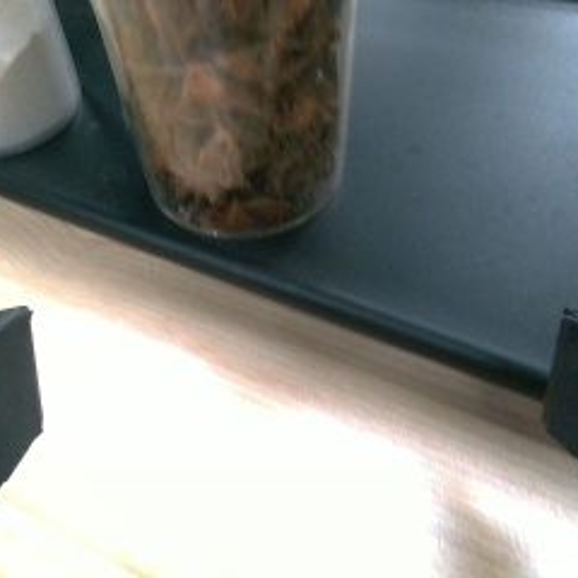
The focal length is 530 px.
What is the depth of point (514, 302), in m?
0.137
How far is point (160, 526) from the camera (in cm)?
12.0
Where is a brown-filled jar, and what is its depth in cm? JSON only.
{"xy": [232, 109], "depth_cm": 12.7}
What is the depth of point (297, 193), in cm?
15.2
